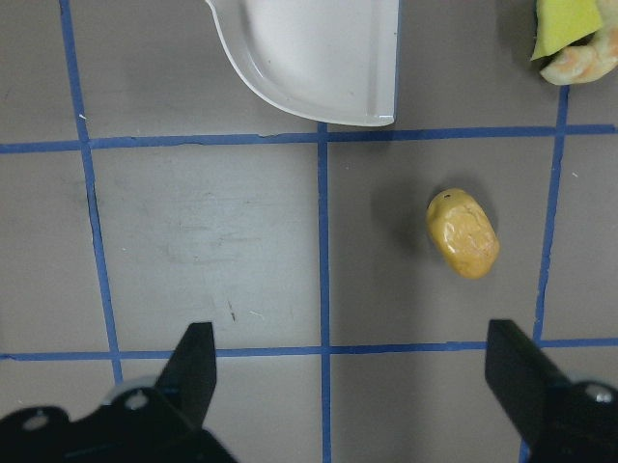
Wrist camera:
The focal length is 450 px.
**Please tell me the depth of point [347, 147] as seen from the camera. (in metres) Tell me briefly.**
Depth: 0.443 metres.

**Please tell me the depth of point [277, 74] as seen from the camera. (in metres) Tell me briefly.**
Depth: 0.417 metres.

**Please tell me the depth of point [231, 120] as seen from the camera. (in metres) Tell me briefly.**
Depth: 0.437 metres.

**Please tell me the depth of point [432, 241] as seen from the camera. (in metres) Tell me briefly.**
Depth: 0.461 metres.

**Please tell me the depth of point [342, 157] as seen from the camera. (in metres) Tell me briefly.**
Depth: 0.445 metres.

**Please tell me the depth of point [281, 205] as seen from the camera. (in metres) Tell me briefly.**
Depth: 0.454 metres.

